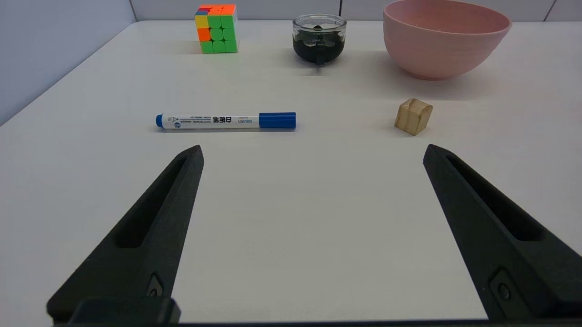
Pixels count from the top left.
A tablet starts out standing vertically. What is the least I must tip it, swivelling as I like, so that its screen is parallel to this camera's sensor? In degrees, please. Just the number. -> 42
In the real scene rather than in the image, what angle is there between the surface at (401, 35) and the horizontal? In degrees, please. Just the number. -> 71
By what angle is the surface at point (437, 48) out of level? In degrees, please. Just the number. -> 73
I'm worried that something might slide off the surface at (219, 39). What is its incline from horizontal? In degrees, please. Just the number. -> 87
